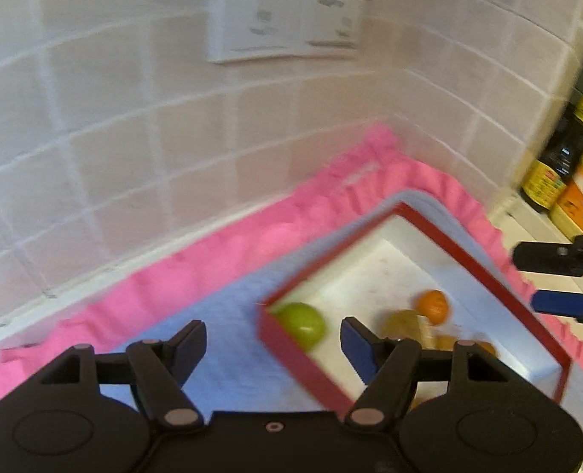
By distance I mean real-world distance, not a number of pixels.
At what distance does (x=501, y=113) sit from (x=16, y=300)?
1.950 feet

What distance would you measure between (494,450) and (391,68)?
432 mm

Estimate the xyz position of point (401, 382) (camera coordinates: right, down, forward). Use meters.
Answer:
(0.028, 0.037, 0.072)

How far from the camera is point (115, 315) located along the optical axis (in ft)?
0.907

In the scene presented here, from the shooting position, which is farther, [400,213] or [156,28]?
[400,213]

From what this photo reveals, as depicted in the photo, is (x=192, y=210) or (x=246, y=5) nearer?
(x=246, y=5)

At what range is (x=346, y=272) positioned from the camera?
0.362 metres

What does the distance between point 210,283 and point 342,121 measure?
252 mm

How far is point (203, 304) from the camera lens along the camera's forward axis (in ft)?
1.004

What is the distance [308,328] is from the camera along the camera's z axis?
0.878 feet

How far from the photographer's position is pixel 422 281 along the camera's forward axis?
37.0cm

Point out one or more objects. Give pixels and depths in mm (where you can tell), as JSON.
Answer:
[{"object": "pale blue quilted mat", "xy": [226, 333], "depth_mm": 292}, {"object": "orange", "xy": [433, 306], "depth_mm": 315}, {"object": "dark sauce bottle", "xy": [554, 172]}, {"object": "brownish fruit", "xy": [400, 325], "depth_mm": 277}, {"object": "pink frilled cloth", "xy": [229, 248], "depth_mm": 337}, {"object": "green apple", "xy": [302, 325], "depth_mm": 268}]

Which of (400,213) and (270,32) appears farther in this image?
(400,213)

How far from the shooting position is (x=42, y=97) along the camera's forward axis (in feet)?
0.497

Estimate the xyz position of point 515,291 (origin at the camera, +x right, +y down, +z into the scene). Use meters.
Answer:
(0.320, 0.074, 0.369)

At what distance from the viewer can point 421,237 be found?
0.365 m

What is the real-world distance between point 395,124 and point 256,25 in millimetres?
315

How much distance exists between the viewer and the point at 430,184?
41.9 centimetres
